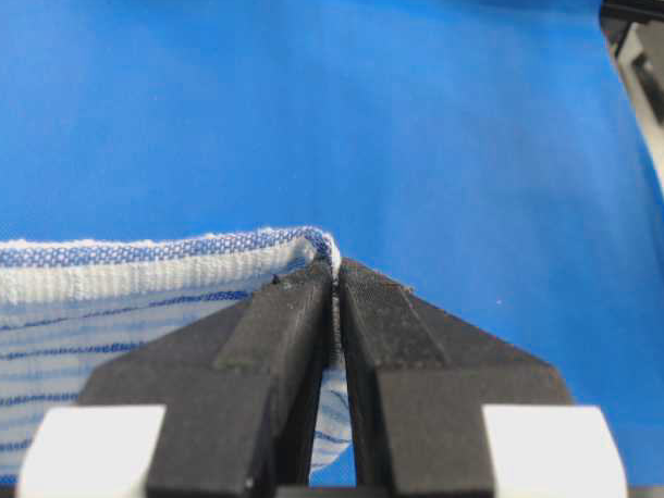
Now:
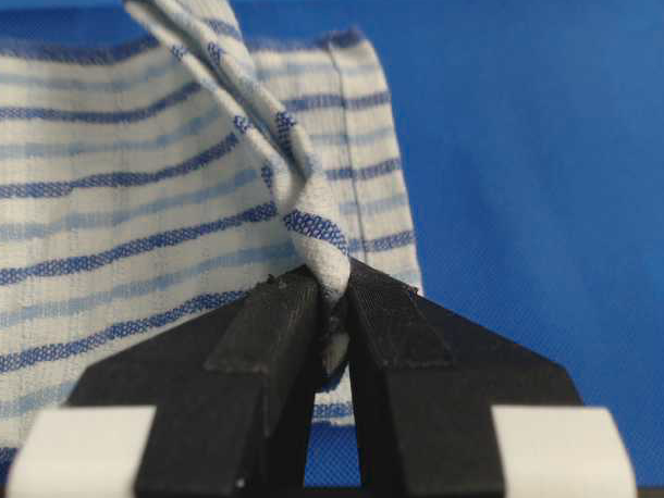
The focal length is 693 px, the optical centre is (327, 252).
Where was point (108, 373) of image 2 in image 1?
on the gripper
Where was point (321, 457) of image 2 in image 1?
out of view
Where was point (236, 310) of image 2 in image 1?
on the gripper
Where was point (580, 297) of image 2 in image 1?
out of view
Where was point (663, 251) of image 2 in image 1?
out of view
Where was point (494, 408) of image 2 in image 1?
on the gripper
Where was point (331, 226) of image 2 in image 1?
moved
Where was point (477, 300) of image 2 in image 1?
out of view
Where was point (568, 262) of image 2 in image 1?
out of view
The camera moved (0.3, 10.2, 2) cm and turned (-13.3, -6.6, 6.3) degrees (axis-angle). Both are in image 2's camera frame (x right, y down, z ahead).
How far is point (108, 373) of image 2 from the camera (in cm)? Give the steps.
In image 1: it moves with the camera, so can't triangulate
Depth by eye: about 9.1 cm
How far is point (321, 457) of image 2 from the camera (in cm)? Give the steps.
In image 1: out of view, so can't triangulate
Depth by eye: about 21.3 cm
